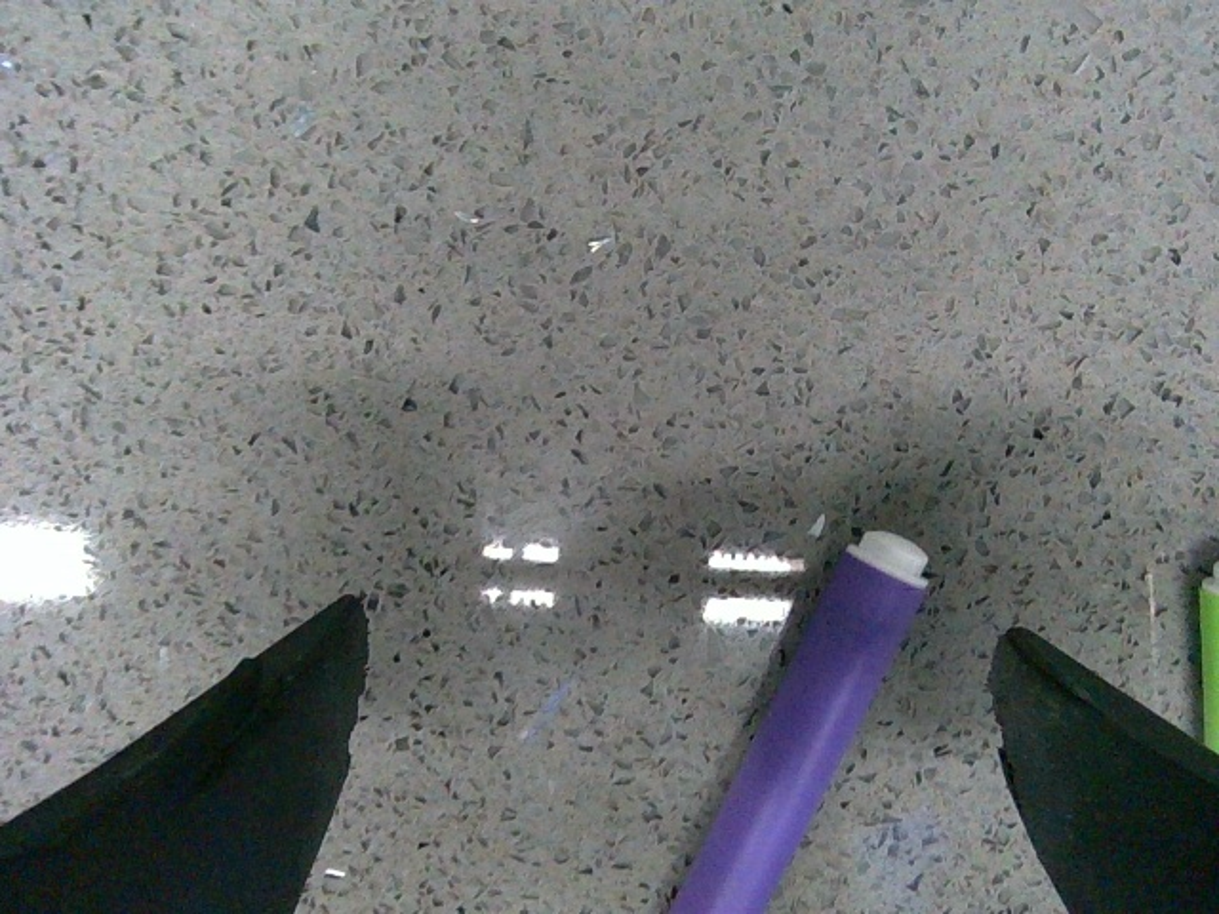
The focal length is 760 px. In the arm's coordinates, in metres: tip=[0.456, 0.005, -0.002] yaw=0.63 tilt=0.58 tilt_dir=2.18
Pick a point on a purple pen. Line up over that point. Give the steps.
Purple pen: pixel (865, 610)
Where the gripper would land: (651, 596)
Offset right in the picture: about 0.036 m
Offset up in the picture: about 0.000 m
Picture right, in the arm's axes = (cos(yaw), sin(yaw)) = (cos(0.63), sin(0.63)) = (0.808, 0.589)
Picture up, in the arm's axes = (-sin(yaw), cos(yaw)) = (-0.589, 0.808)
Move = offset right * picture right + offset up * picture up = 0.036 * (0.808, 0.589) + 0.000 * (-0.589, 0.808) = (0.029, 0.021) m
Target = tip + move = (0.456, 0.005) + (0.029, 0.021) = (0.485, 0.026) m
Distance to move = sqrt(0.029^2 + 0.021^2) = 0.036 m
Already lined up (within 0.02 m)? 0.036 >= 0.02, so no
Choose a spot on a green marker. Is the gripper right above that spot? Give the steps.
Green marker: pixel (1208, 610)
Where the gripper would land: (651, 596)
Offset right in the picture: about 0.102 m
Offset up in the picture: about -0.001 m
Picture right, in the arm's axes = (cos(yaw), sin(yaw)) = (cos(0.63), sin(0.63)) = (0.808, 0.589)
Picture up, in the arm's axes = (-sin(yaw), cos(yaw)) = (-0.589, 0.808)
Move = offset right * picture right + offset up * picture up = 0.102 * (0.808, 0.589) + (-0.001) * (-0.589, 0.808) = (0.083, 0.059) m
Target = tip + move = (0.456, 0.005) + (0.083, 0.059) = (0.539, 0.064) m
Distance to move = sqrt(0.083^2 + 0.059^2) = 0.102 m
Lined up (within 0.02 m)? 0.102 >= 0.02, so no
